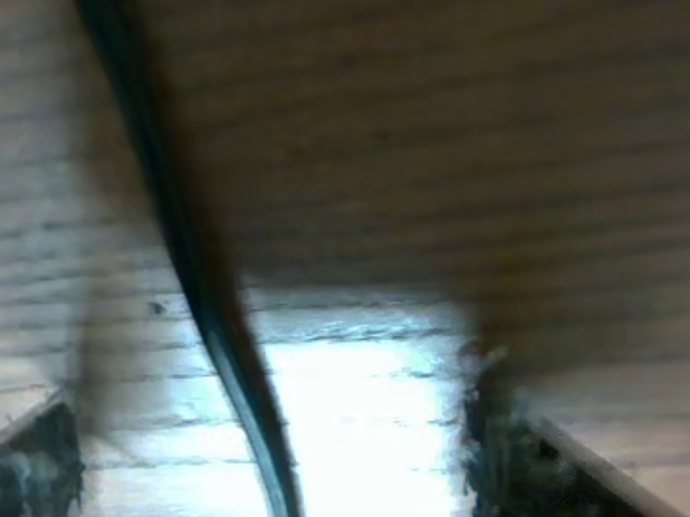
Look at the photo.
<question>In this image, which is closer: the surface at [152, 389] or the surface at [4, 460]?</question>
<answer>The surface at [4, 460] is closer to the camera.</answer>
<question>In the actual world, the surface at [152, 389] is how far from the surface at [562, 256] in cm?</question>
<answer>6 centimeters</answer>
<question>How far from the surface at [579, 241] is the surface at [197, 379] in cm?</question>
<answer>Looks like 6 centimeters.</answer>
